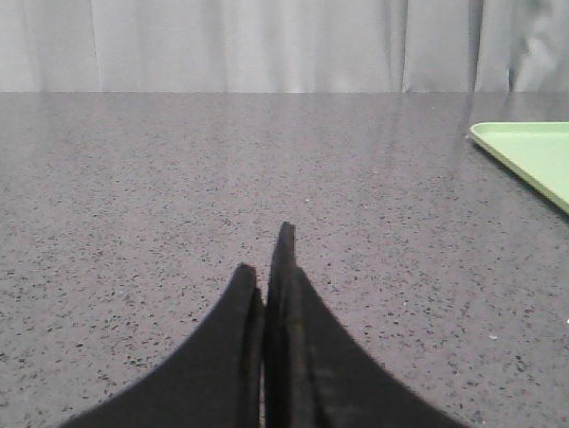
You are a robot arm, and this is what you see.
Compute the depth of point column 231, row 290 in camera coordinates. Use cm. Roughly 10.9 cm
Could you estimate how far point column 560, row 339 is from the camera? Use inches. Roughly 10.2 in
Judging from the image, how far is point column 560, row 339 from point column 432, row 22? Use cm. Roughly 57.6 cm
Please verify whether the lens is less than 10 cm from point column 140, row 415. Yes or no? Yes
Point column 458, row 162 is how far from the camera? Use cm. Roughly 48.5 cm
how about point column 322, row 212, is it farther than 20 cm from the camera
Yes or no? Yes
